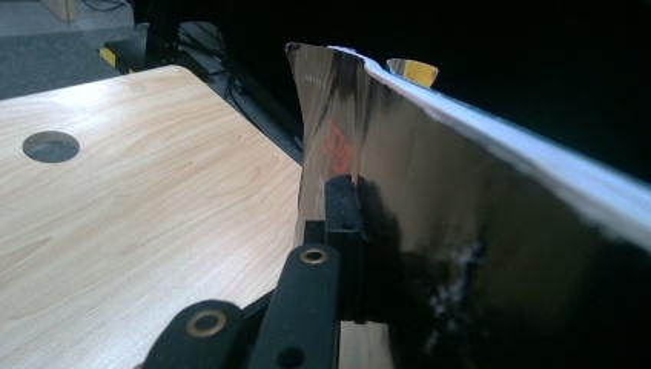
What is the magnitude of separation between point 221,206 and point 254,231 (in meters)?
0.05

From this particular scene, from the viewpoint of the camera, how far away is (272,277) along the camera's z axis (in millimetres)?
395

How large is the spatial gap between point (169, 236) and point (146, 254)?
3.1 cm

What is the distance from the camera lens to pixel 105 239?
0.34m

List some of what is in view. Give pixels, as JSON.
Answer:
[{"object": "shiny cover", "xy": [429, 208]}]

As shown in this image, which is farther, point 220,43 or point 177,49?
point 220,43

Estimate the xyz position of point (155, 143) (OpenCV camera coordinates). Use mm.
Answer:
(-227, -54, 441)

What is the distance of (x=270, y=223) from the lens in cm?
44.4

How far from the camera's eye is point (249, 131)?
0.54 m

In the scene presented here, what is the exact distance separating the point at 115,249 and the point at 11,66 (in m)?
1.27

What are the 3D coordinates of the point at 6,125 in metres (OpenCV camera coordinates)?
(-0.353, -0.066, 0.366)

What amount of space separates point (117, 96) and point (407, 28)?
85.9 cm

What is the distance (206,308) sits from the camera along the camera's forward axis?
6.0 cm

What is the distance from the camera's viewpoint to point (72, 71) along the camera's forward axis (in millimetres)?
1240

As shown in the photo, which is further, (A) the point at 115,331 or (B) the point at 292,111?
(B) the point at 292,111

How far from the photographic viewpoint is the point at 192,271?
0.36 metres

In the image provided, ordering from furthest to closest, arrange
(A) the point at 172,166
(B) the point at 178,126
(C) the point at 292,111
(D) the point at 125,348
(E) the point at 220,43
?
(E) the point at 220,43
(C) the point at 292,111
(B) the point at 178,126
(A) the point at 172,166
(D) the point at 125,348

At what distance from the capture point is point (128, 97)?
1.542ft
